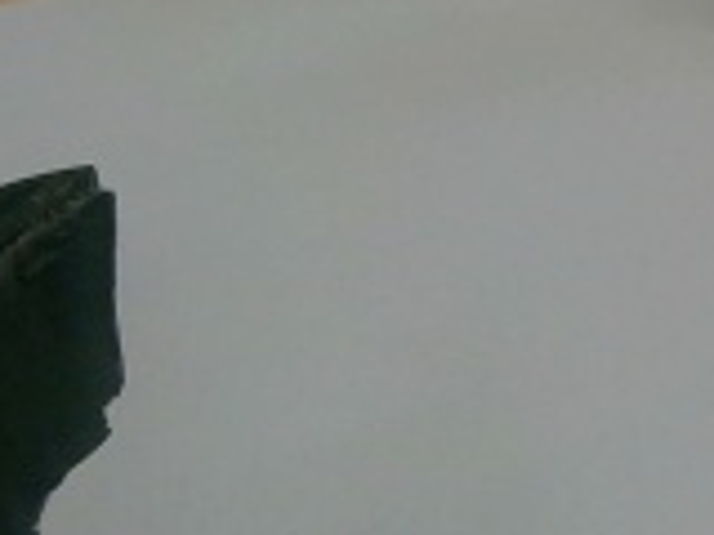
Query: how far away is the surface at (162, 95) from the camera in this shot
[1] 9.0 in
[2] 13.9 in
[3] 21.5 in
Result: 2
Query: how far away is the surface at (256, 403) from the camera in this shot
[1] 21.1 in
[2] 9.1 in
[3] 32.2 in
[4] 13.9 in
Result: 2
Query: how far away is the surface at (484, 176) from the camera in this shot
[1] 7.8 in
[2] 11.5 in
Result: 2
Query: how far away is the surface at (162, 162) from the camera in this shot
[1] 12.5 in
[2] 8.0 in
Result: 1
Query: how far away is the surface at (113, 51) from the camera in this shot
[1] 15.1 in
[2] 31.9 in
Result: 1
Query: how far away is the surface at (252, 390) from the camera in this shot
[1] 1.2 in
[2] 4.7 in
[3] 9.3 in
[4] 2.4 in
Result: 3
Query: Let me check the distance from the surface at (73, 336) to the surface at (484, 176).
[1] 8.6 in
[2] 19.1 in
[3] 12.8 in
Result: 1
